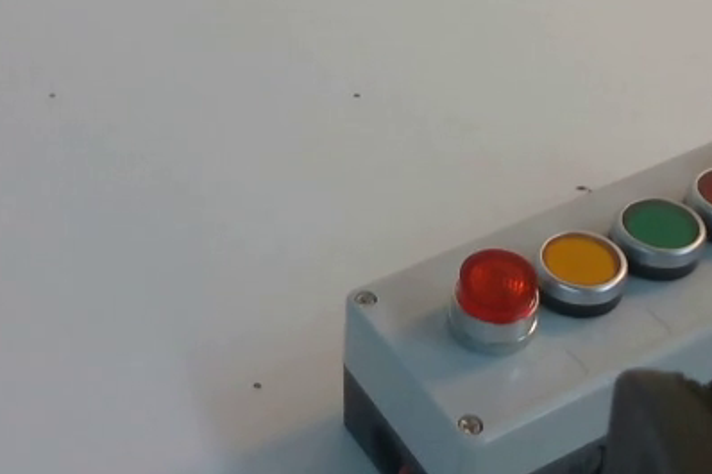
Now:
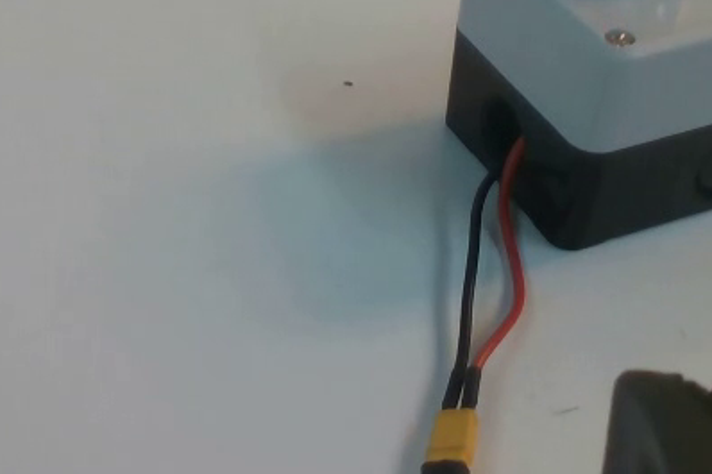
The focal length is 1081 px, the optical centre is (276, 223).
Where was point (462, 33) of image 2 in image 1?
[348, 369]
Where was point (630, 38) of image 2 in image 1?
[478, 424]
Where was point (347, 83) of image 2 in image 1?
[256, 384]
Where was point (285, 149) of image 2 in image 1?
[205, 467]
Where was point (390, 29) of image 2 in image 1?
[290, 313]
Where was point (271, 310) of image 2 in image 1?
out of view
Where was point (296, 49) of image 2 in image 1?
[208, 346]
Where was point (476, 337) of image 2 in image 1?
out of view
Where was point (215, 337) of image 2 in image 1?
out of view
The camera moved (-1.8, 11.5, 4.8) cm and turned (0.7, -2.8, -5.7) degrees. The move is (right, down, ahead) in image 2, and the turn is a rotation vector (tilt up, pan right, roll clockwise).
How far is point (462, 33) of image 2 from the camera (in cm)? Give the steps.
Match in image 1: (348, 369)
Lens distortion: small
Corrected for the turn = (348, 369) rotated by (-0.7, 2.8, 5.7) degrees = (386, 392)
Disparity in y = 392 - 33 = 359 px
Pixels from centre = 392 - 223 = 169 px
Depth = (focal length · move down - pixels from centre · move ahead) / disparity = (1081 · 11.5 - 169 · 4.8) / 359 = (12431.5 - 811.2) / 359 = 11620.3 / 359 = 32.4 cm
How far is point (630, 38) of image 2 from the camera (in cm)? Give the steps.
Match in image 1: (478, 424)
Lens distortion: small
Corrected for the turn = (478, 424) rotated by (-0.7, 2.8, 5.7) degrees = (512, 462)
Disparity in y = 462 - 38 = 424 px
Pixels from centre = 462 - 223 = 239 px
Depth = (focal length · move down - pixels from centre · move ahead) / disparity = (1081 · 11.5 - 239 · 4.8) / 424 = (12431.5 - 1147.2) / 424 = 11284.3 / 424 = 26.6 cm
